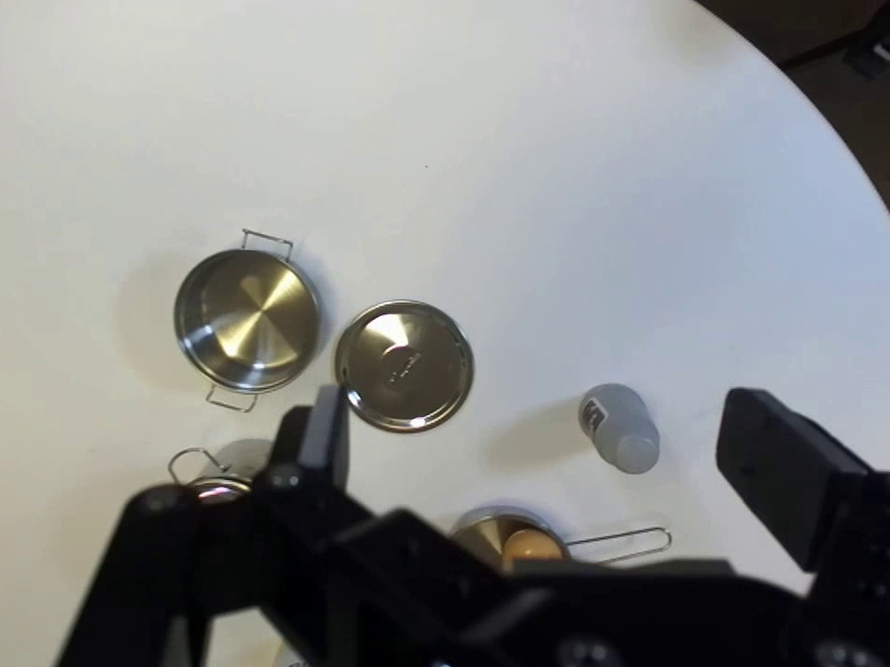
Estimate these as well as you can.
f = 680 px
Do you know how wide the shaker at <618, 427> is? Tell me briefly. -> A gripper closing on the shaker at <618, 427> needs an opening of about 4.2 centimetres.
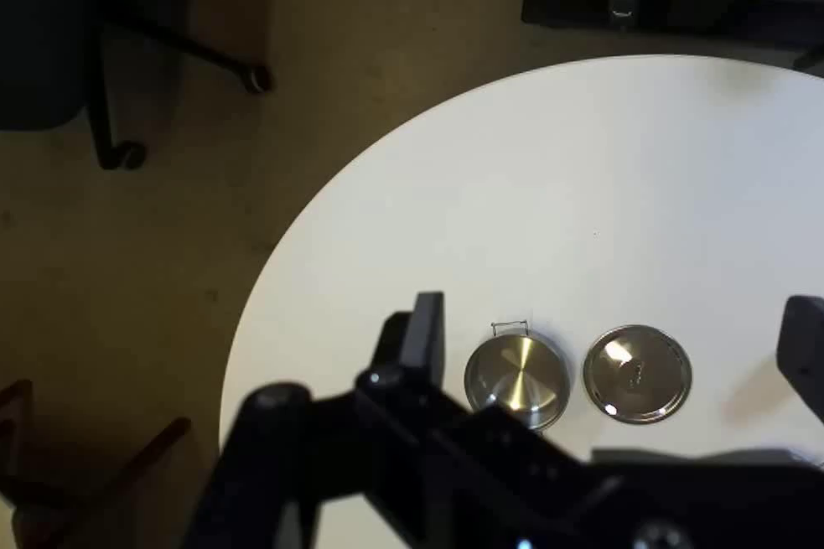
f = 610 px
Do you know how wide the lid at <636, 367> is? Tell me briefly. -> A gripper closing on the lid at <636, 367> needs an opening of about 9.9 centimetres.
